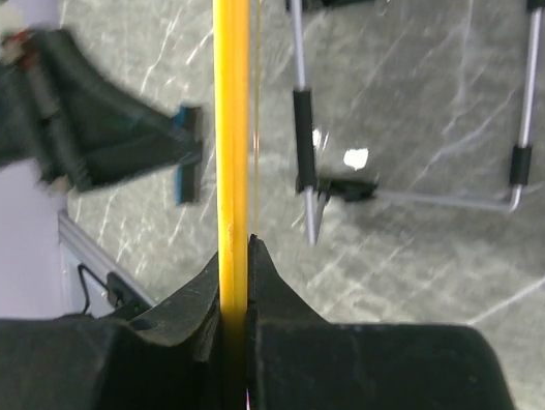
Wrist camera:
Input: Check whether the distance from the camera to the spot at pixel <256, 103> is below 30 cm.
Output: No.
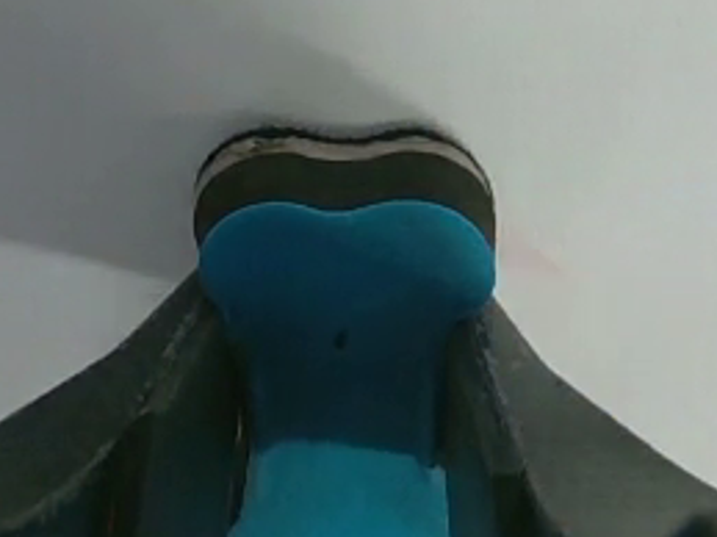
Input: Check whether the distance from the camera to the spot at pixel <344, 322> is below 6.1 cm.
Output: No.
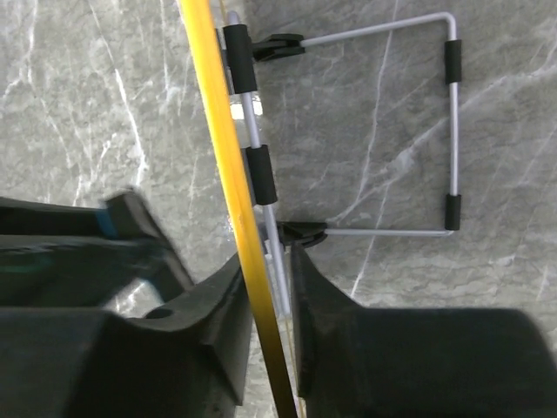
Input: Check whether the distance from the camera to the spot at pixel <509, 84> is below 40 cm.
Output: Yes.
